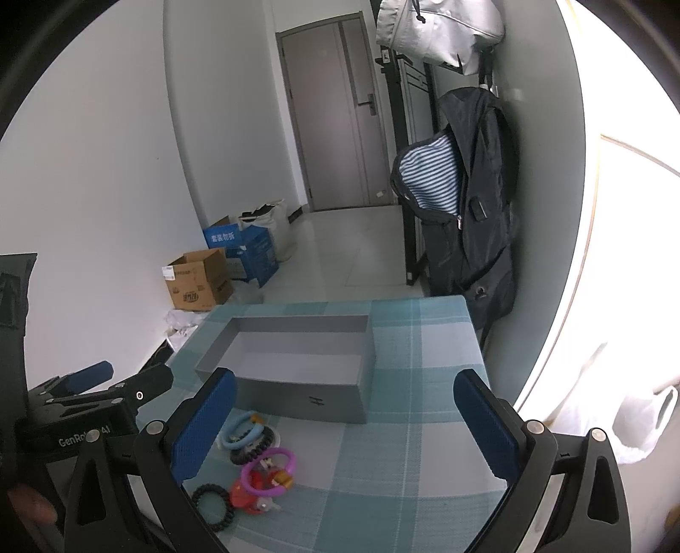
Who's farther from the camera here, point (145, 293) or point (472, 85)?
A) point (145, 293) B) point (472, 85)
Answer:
A
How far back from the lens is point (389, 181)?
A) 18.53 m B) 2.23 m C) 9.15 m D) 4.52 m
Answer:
B
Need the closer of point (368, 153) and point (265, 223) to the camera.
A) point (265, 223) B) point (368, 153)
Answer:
A
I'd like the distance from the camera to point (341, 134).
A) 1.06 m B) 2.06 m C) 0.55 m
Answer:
B
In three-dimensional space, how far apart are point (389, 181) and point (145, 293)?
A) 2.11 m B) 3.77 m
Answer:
A
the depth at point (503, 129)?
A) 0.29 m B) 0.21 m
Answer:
A
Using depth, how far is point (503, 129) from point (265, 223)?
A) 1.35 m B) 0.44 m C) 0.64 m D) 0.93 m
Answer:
A
